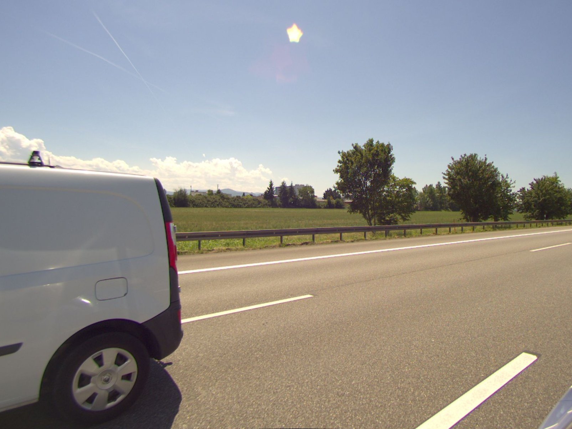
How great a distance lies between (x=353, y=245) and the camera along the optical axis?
15.4 metres

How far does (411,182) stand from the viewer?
29.7 m

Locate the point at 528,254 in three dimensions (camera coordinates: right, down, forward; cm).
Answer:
(833, 132, 1189)

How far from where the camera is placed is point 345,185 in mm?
28457

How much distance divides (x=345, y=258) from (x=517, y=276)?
4.75m

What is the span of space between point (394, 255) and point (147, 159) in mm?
10276

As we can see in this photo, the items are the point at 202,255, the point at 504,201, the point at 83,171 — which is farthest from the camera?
the point at 504,201

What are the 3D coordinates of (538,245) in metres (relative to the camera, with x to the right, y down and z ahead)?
(10.93, 1.31, 14.98)

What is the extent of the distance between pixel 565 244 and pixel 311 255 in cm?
1228

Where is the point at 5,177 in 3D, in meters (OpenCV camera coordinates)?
(-1.83, -0.23, 2.38)

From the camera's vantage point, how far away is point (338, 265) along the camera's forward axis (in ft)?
32.2

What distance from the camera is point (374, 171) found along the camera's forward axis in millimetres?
27270

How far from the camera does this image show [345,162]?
28.9m

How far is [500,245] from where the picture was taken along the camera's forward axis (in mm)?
15414

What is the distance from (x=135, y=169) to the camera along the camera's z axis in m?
2.97

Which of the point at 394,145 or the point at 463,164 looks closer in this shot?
the point at 394,145

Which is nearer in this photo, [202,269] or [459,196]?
[202,269]

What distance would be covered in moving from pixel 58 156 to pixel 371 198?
2676cm

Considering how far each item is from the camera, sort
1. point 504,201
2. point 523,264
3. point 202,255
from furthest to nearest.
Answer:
point 504,201 → point 202,255 → point 523,264

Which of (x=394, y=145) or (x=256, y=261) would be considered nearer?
(x=256, y=261)

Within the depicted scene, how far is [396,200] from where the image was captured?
32.7 m

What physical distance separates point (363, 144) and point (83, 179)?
26978 mm

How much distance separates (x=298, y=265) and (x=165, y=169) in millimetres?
7254
